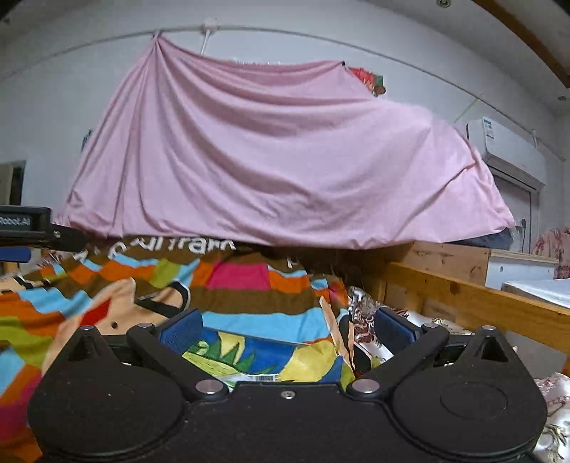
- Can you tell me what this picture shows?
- It shows a room seen from behind a black gripper with blue pads, with colorful patterned fabric in front, a large sheet draped along the back, wooden boards and a wall-mounted air conditioner on the right.
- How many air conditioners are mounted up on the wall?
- Just one.
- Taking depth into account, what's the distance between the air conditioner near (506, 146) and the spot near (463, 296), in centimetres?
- 129 centimeters
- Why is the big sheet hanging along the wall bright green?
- The big sheet hanging along the wall is actually pink, not green.
